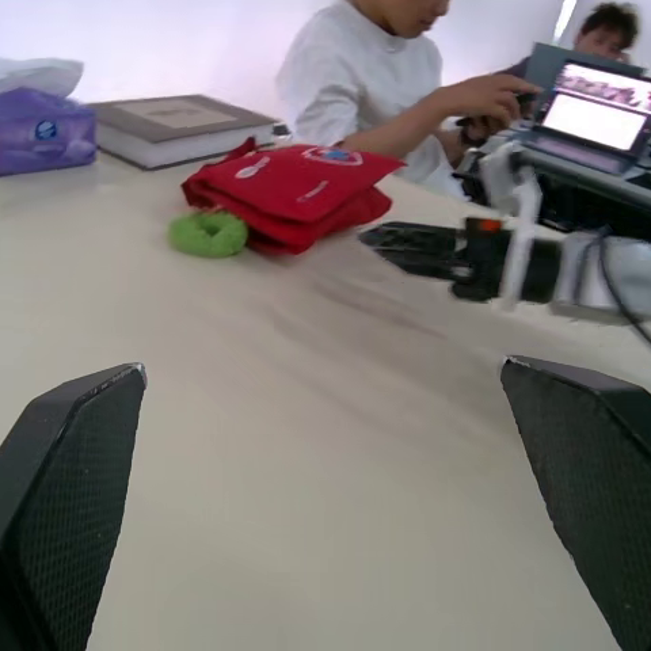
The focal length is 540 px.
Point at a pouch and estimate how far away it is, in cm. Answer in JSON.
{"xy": [294, 189], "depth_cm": 49.6}
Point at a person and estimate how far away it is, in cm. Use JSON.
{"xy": [383, 68], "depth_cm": 105.6}
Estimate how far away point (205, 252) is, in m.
0.462
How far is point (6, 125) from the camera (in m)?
0.520
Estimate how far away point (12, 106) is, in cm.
52.2
